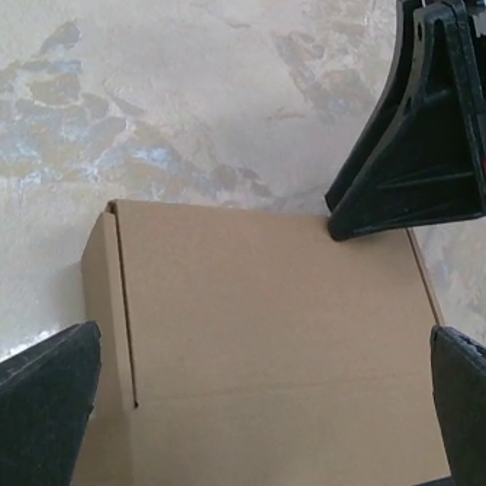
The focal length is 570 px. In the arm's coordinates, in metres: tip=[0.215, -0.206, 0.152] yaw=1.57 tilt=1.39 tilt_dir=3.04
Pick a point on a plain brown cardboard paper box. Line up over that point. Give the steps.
Plain brown cardboard paper box: at (266, 386)
Going straight down, the gripper lands at: (157, 407)
Error right in the image: about 0.046 m
Error up in the image: about 0.014 m
Image right, in the arm's axes = (cos(yaw), sin(yaw)) = (cos(1.57), sin(1.57)) = (0.001, 1.000)
Image up, in the arm's axes = (-sin(yaw), cos(yaw)) = (-1.000, 0.001)
Move = error right * image right + error up * image up = 0.046 * (0.001, 1.000) + 0.014 * (-1.000, 0.001) = (-0.014, 0.046) m
New position = tip + move = (0.215, -0.206) + (-0.014, 0.046) = (0.201, -0.160) m
Distance to move = sqrt((-0.014)^2 + 0.046^2) = 0.048 m
Lined up before moving (within 0.02 m)? 0.048 >= 0.02, so no
